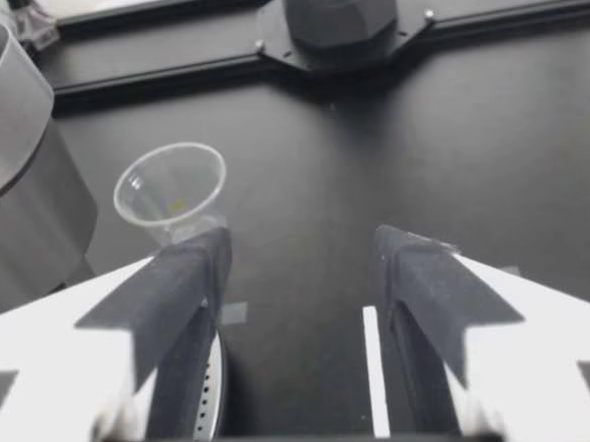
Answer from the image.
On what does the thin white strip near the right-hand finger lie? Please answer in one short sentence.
The thin white strip lies on the dark surface.

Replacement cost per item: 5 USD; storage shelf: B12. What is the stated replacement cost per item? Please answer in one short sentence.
The stated replacement cost is 5 USD per item.

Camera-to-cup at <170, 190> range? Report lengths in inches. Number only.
22.1

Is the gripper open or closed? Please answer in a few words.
The gripper is open.

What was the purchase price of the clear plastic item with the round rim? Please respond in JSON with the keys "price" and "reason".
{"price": null, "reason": "The purchase price cannot be determined from the photo."}

